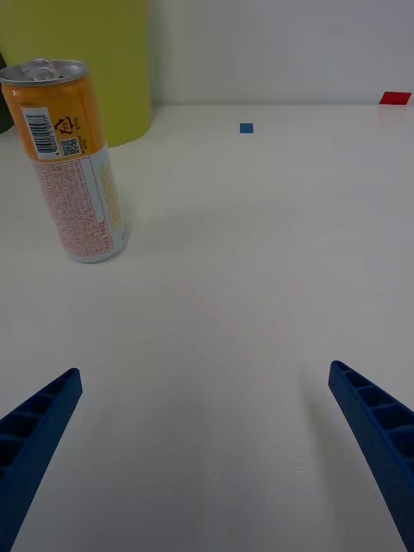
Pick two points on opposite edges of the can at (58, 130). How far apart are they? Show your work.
True size ≈ 13.9 cm
Endpoints: (40, 60), (92, 262)
Size in the image = √((92 − 40)² + (262 − 60)²) = 209 px
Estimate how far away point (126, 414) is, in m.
0.18
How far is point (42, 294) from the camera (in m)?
0.25
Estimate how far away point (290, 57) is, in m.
0.51
